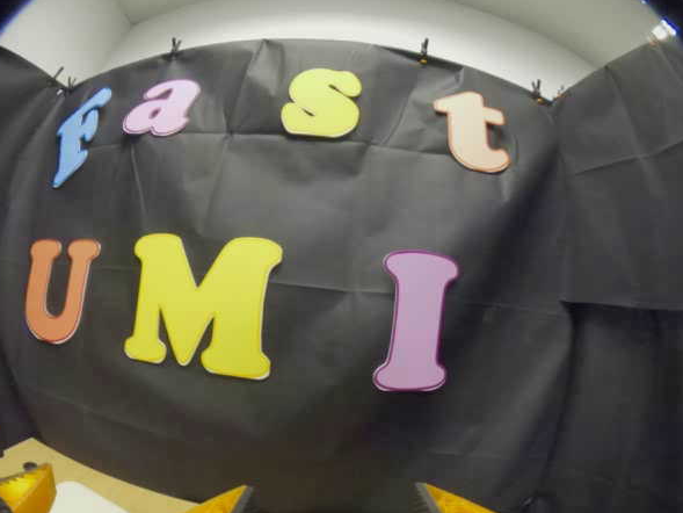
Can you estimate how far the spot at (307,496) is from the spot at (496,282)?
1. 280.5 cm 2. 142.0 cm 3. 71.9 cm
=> 3. 71.9 cm
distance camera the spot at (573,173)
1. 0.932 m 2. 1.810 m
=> 1. 0.932 m
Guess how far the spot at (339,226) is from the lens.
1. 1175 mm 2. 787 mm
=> 2. 787 mm
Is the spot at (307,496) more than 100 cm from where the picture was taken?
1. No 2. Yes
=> 1. No
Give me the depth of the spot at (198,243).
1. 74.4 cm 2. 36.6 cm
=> 1. 74.4 cm
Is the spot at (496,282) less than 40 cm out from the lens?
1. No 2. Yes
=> 1. No
